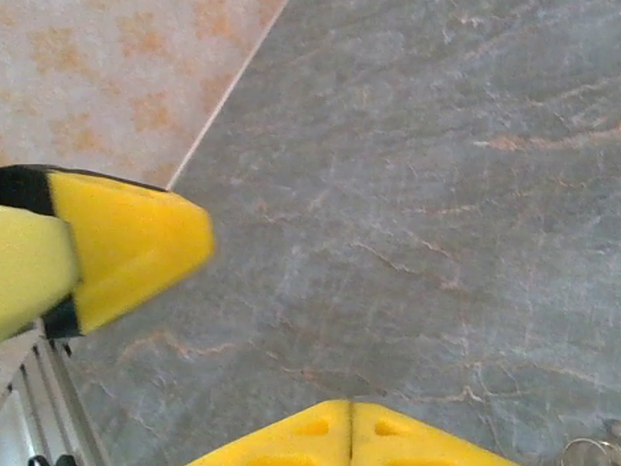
Input: Depth to point 523,160, please.
Output: 32 cm
Input: camera to point 54,283 distance pls
Output: 11 cm
Input: I want the depth gap: how far behind point 573,61 is point 260,297?
Output: 12 cm
Input: For this image, determine the depth of point 472,32.
Output: 39 cm
Input: What is the true 3D distance from point 472,32 to point 167,448?
Output: 42 cm
Input: Is point 167,448 or point 442,392 the nearer one?
Output: point 442,392
